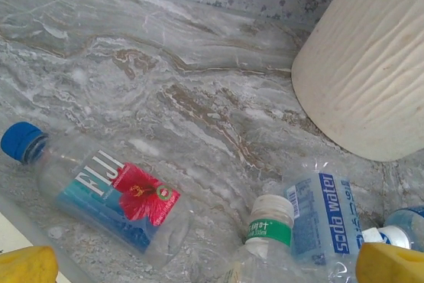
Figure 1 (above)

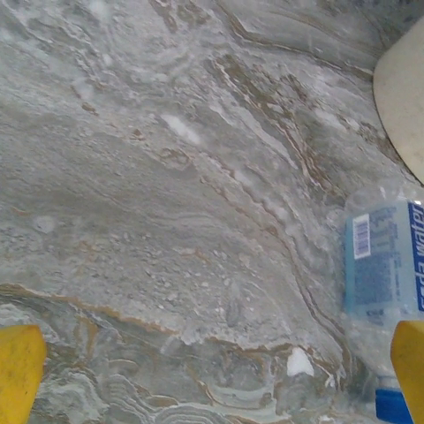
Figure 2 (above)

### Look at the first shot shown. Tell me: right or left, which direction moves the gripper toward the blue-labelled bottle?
left

